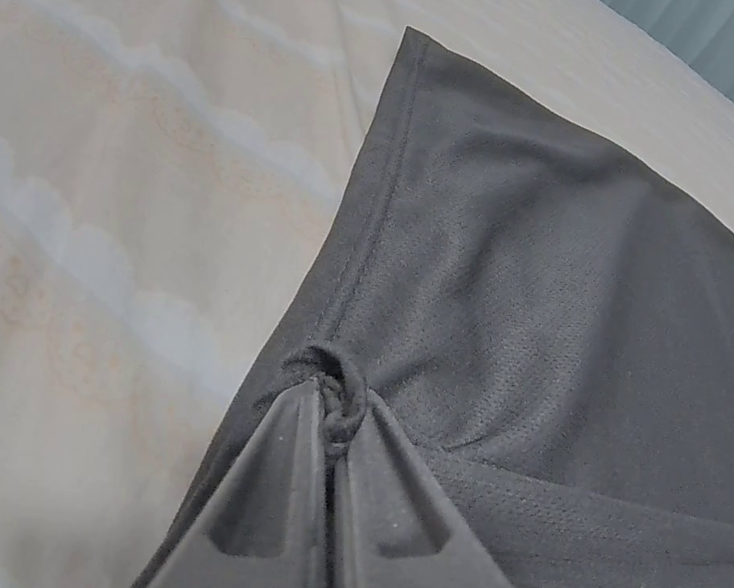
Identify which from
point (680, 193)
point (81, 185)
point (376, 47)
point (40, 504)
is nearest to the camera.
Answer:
point (40, 504)

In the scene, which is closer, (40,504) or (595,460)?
(40,504)

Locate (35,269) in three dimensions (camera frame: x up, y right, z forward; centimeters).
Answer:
(0.2, -8.6, 9.1)

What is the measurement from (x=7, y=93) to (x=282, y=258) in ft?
0.389

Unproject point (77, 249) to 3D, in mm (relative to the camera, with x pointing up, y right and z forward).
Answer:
(8, -78, 99)

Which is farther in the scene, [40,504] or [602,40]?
[602,40]

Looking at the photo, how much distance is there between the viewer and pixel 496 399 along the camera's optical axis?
0.393 feet

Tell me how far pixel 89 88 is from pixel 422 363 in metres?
0.149

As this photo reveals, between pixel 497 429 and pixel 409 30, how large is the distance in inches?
8.41

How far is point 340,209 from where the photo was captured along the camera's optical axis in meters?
0.141

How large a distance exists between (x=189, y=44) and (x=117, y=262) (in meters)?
0.116

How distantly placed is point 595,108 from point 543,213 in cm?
22.5

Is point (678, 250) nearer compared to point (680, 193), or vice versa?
point (678, 250)

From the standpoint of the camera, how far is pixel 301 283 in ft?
0.412

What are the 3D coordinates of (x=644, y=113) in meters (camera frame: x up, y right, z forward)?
(0.177, 0.309, 0.383)

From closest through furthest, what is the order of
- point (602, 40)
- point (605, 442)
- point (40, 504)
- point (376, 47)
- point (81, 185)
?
point (40, 504), point (81, 185), point (605, 442), point (376, 47), point (602, 40)

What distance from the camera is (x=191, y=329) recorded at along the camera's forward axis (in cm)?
10.5

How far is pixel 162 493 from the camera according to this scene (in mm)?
86

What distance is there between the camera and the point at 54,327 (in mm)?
88

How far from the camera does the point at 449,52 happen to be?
0.702ft

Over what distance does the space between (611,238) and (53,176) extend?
23.2cm

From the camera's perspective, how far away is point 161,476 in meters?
0.087

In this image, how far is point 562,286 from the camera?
15.7 centimetres
